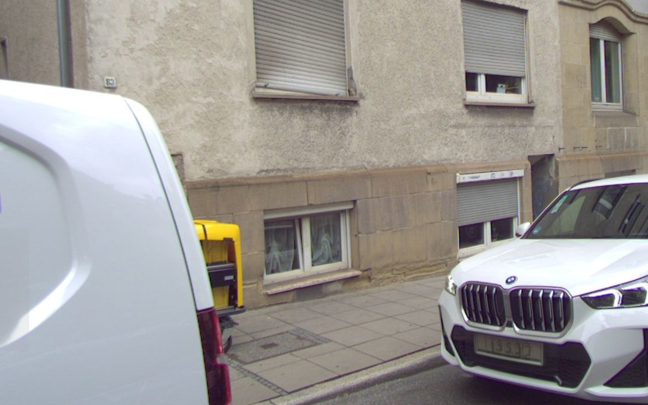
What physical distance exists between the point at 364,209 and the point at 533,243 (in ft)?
11.5

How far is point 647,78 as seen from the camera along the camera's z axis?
507 inches

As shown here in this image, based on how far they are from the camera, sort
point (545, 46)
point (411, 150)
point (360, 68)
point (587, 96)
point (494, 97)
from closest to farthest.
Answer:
point (360, 68) → point (411, 150) → point (494, 97) → point (545, 46) → point (587, 96)

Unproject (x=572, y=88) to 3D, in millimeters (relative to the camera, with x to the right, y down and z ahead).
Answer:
(4938, -2152, 11074)

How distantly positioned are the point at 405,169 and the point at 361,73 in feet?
4.81

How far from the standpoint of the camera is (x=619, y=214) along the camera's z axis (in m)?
5.85

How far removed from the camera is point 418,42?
846cm

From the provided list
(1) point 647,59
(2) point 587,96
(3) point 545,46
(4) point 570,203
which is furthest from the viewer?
(1) point 647,59

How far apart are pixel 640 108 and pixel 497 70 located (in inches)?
203

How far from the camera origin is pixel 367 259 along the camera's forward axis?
7.87 m

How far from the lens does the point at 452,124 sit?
29.4ft

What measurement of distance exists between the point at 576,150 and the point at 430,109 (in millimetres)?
4215

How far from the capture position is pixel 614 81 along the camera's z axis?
13.0m

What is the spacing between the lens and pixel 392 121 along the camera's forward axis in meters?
8.24

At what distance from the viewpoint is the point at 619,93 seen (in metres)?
13.0

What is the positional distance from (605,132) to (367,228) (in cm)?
687

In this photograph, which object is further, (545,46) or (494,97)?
(545,46)

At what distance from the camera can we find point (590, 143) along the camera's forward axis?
11483mm

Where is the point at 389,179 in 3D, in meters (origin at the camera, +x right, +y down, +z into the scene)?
(0.95, -0.32, 8.09)

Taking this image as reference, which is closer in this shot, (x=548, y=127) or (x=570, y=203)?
(x=570, y=203)

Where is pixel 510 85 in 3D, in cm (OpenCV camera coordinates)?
(340, -203, 1020)

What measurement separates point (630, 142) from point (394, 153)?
7.06m

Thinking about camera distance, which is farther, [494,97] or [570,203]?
[494,97]
